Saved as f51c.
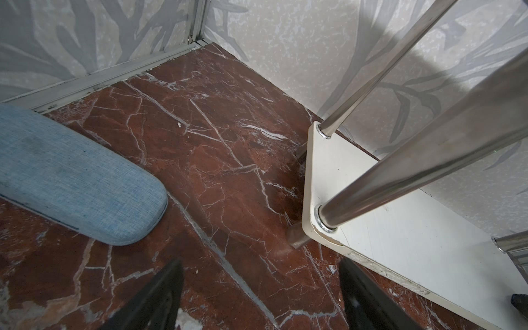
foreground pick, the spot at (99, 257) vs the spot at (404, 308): the spot at (99, 257)
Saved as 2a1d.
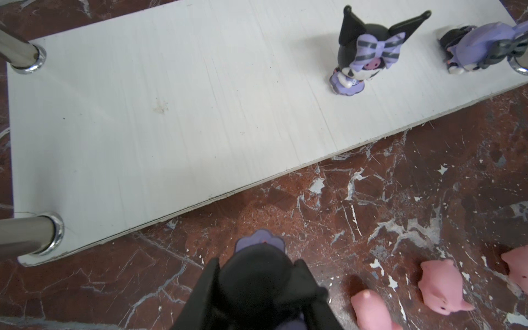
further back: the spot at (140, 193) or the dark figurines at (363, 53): the spot at (140, 193)
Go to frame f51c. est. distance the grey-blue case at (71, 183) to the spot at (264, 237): 19 cm
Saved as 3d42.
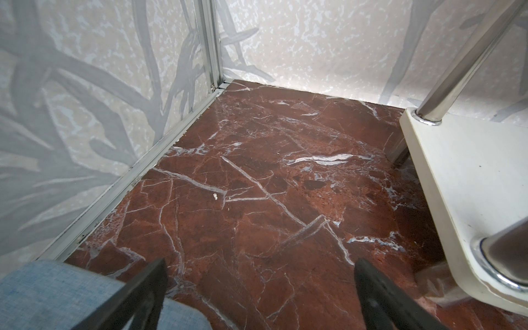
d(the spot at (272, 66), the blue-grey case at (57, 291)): 45 cm
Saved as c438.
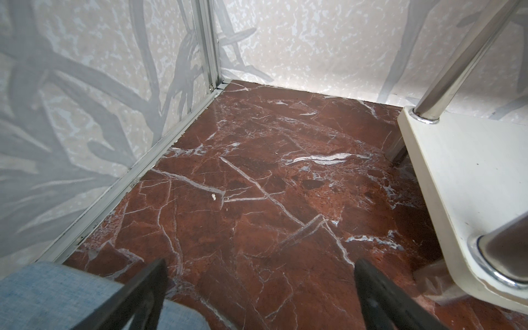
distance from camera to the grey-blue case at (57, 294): 12 cm
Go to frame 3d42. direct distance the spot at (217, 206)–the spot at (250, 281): 8 cm
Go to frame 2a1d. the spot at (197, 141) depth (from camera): 16 cm
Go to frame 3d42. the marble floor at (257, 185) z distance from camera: 23 cm
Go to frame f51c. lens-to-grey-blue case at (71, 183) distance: 14 cm
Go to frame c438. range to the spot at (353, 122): 33 cm
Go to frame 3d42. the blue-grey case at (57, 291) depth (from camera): 12 cm
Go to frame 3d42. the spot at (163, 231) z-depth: 19 cm
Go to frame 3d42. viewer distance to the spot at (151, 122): 33 cm
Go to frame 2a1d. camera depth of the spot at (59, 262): 20 cm
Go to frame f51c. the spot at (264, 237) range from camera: 23 cm
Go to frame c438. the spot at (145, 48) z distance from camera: 29 cm
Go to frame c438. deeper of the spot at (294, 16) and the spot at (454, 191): the spot at (294, 16)
